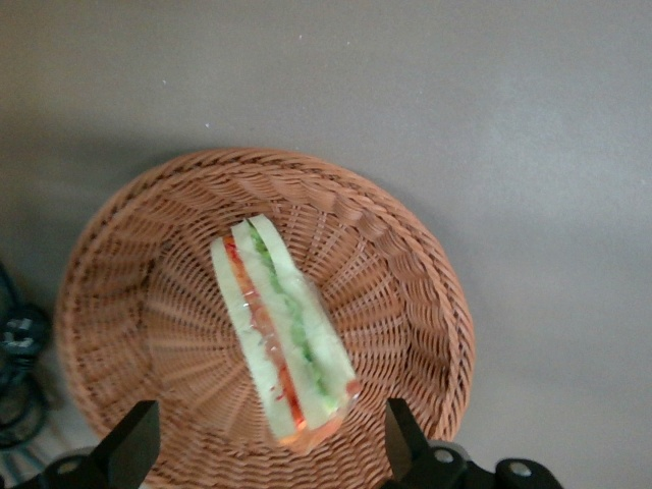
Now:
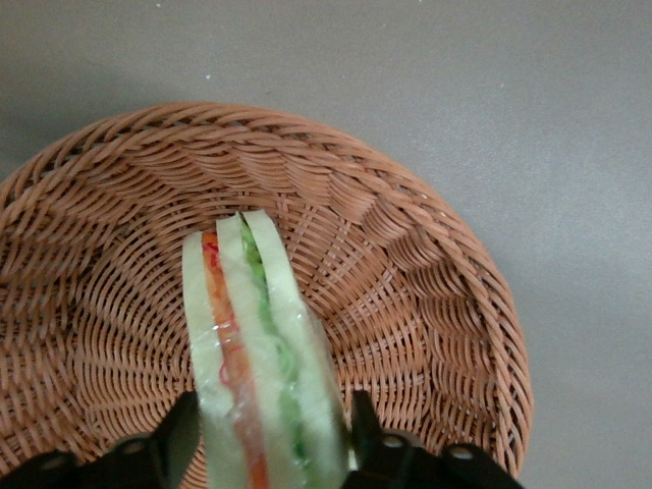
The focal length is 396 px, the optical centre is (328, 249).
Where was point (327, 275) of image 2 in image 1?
[316, 253]
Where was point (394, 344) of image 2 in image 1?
[375, 297]
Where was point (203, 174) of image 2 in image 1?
[215, 196]
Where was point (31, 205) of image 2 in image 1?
[106, 238]
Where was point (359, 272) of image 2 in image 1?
[339, 247]
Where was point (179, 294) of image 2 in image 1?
[213, 284]
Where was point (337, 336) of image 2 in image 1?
[331, 297]
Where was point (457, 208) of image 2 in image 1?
[405, 188]
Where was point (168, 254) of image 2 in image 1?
[201, 256]
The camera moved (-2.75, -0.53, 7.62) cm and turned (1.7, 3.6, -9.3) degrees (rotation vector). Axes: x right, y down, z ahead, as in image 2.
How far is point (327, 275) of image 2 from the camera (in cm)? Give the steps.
Same point in image 1: (316, 253)
Lens distortion: small
Without the rotation = (316, 253) rotated by (-1.7, -3.6, 9.3) degrees = (290, 261)
Parallax in x = 290 - 327 = -37 px
Pixels from centre = 290 - 328 = -38 px
Depth = (focal length * move right - pixels from centre * move ahead) / parallax = (396 * (-2.75) - (-38) * 7.62) / (-37) = (-1089 - (-289.56)) / (-37) = -799.44 / (-37) = 21.6 cm
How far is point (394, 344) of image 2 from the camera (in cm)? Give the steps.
Same point in image 1: (375, 297)
Lens distortion: small
Without the rotation = (375, 297) rotated by (-1.7, -3.6, 9.3) degrees = (341, 314)
Parallax in x = 341 - 394 = -53 px
Pixels from centre = 341 - 328 = 13 px
Depth = (focal length * move right - pixels from centre * move ahead) / parallax = (396 * (-2.75) - 13 * 7.62) / (-53) = (-1089 - 99.06) / (-53) = -1188.06 / (-53) = 22.4 cm
